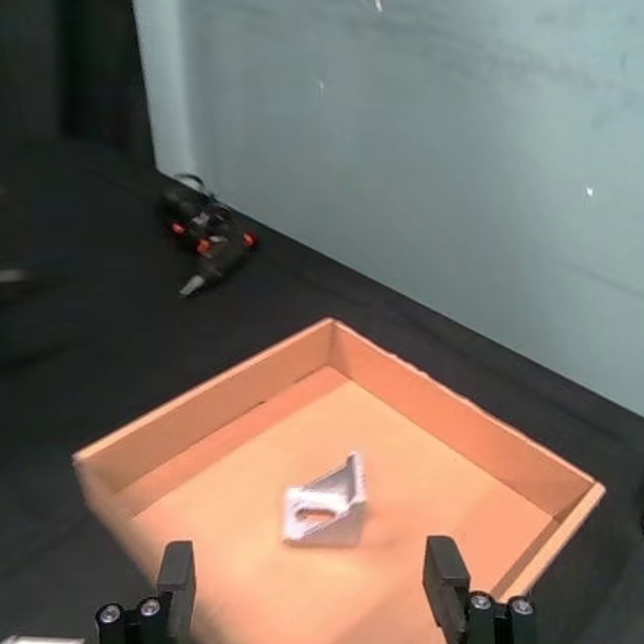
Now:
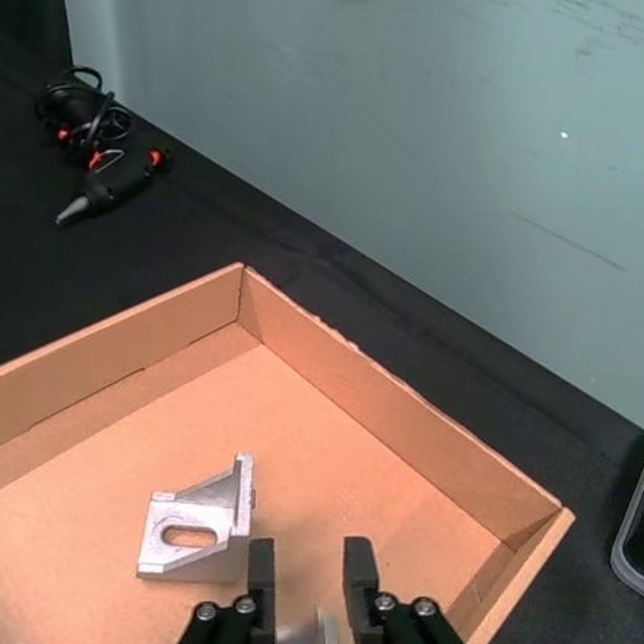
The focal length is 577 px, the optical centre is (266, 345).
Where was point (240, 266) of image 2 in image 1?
[330, 320]
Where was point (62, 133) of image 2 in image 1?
[176, 228]
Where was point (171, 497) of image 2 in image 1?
[300, 488]
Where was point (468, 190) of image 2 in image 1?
[510, 242]
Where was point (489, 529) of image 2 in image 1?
[542, 508]
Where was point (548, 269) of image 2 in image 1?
[590, 306]
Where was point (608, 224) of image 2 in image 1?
[639, 262]
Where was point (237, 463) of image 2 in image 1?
[350, 457]
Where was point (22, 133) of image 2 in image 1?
[141, 228]
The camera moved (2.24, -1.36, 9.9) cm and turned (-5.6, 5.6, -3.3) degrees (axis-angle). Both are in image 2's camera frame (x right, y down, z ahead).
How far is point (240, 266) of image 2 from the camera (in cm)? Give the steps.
Match in image 1: (330, 320)
Lens distortion: small
With the camera's turn undone = (330, 320) rotated by (5.6, -5.6, 3.3) degrees = (277, 266)
Disparity in x = 277 − 240 = 37 px
Pixels from centre = 277 − 266 = 11 px
Depth = (focal length × move right − pixels from centre × move ahead) / disparity = (577 × 2.24 − 11 × 9.9) / 37 = (1292.48 − 108.9) / 37 = 1183.58 / 37 = 32.0 cm
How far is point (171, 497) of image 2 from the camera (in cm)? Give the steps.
Match in image 1: (300, 488)
Lens distortion: small
With the camera's turn undone = (300, 488) rotated by (5.6, -5.6, 3.3) degrees = (237, 429)
Disparity in y = 429 − 497 = -68 px
Pixels from centre = 429 − 345 = 84 px
Depth = (focal length × move down − pixels from centre × move ahead) / disparity = (577 × (-1.36) − 84 × 9.9) / (-68) = (-784.72 − 831.6) / (-68) = -1616.32 / (-68) = 23.8 cm
